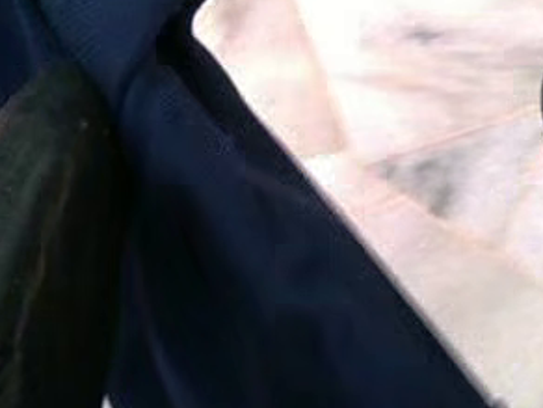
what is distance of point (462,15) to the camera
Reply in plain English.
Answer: It's roughly 95.1 centimetres from the lens.
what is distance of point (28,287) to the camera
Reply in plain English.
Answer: It's roughly 6.0 centimetres from the lens.
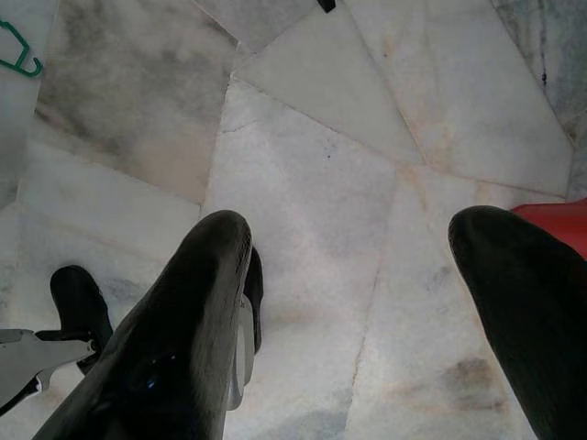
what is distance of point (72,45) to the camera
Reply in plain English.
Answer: It's roughly 57.7 centimetres from the lens.
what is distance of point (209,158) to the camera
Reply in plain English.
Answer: It's roughly 60.2 centimetres from the lens.
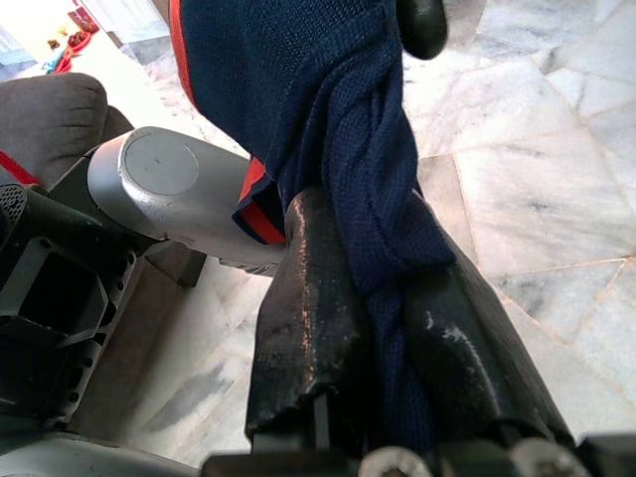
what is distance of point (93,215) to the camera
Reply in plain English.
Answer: It's roughly 27.1 centimetres from the lens.
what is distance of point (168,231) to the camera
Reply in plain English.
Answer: It's roughly 27.9 centimetres from the lens.
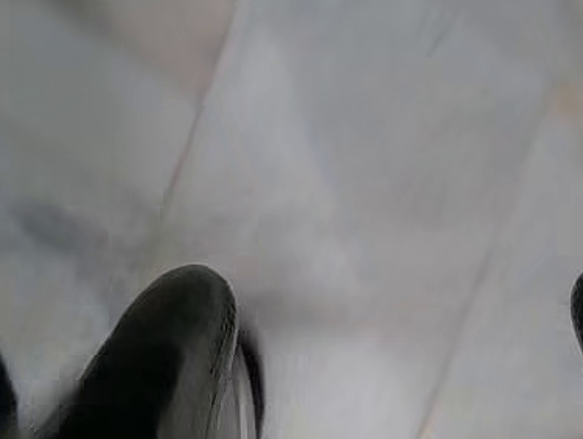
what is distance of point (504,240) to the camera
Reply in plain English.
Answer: It's roughly 62.1 centimetres from the lens.
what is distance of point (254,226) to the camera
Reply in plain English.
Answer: It's roughly 60.1 centimetres from the lens.
